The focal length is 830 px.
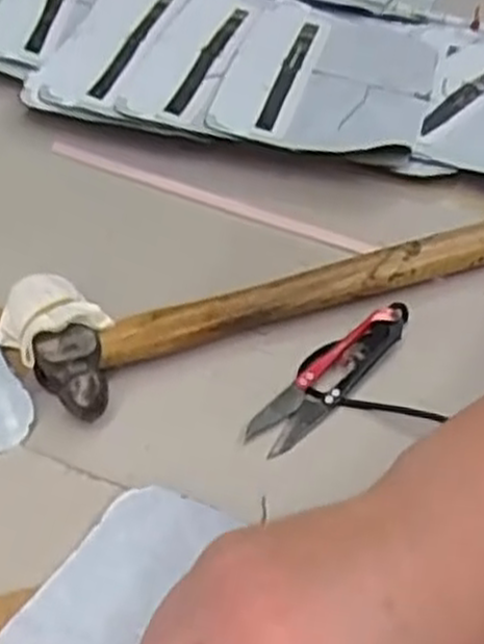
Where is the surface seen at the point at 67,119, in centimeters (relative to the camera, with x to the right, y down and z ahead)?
(-10.7, -12.2, 52.0)

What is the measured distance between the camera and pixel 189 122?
0.52m

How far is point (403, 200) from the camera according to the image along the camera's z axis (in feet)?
1.68

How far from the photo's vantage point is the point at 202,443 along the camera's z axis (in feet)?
1.17

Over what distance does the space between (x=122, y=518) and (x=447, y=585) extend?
0.14 m

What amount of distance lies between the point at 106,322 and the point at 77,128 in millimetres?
192

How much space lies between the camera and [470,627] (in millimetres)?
223

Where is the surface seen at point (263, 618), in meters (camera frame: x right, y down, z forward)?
(0.006, 0.077, 0.208)

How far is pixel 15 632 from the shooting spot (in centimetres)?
27.8

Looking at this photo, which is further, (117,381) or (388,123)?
(388,123)

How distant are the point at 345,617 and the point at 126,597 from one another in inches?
4.30

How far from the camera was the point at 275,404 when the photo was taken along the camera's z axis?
37.1 centimetres

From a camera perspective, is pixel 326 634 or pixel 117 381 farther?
pixel 117 381

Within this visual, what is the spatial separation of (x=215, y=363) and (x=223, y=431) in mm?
39

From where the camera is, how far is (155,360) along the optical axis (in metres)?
0.38

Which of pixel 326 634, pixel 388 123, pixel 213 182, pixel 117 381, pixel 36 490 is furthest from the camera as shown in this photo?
pixel 388 123

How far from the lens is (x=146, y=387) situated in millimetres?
375

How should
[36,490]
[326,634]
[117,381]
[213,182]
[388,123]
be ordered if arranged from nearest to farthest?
[326,634] < [36,490] < [117,381] < [213,182] < [388,123]

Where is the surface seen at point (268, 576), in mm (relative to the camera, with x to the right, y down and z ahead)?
(7, 69, 218)

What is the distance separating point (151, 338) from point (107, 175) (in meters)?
0.16

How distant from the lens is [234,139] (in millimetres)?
515

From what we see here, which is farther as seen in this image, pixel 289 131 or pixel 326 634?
pixel 289 131

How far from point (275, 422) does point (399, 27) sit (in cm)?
43.8
